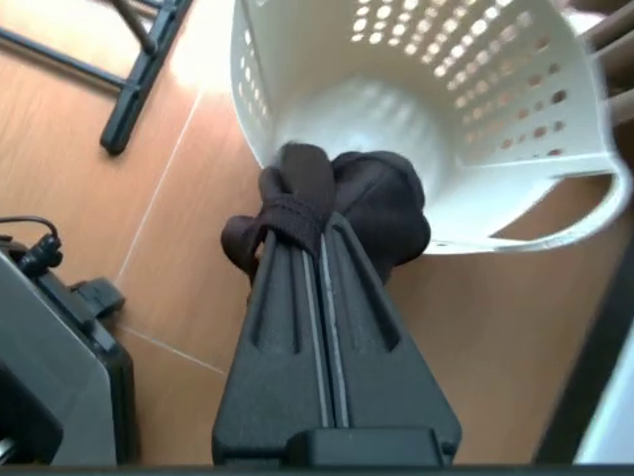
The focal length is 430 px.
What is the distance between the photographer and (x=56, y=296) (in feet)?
1.641

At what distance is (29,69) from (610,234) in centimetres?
107.8

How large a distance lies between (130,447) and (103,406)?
0.074m

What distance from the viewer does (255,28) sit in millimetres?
508

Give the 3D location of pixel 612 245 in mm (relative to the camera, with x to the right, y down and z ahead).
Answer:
(513, 13, 784)

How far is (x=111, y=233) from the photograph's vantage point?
2.415 feet

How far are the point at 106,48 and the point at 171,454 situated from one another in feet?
2.403

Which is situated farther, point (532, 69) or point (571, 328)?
point (571, 328)

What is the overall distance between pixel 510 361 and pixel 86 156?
840 mm

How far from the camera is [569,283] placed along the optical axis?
2.563ft

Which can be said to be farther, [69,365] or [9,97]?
[9,97]

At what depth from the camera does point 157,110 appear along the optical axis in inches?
28.93

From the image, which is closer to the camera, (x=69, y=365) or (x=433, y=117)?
(x=69, y=365)

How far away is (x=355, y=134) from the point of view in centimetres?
74.8

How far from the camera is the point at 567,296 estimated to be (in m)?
0.781

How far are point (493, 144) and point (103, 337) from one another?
61.7 centimetres

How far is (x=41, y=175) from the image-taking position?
2.388 feet

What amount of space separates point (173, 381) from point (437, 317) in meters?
0.480

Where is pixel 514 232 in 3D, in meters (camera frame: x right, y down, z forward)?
(0.345, -0.010, 0.778)

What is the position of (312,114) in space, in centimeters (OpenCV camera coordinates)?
(-0.9, -21.4, 73.9)

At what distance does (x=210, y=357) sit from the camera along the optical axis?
0.738 metres
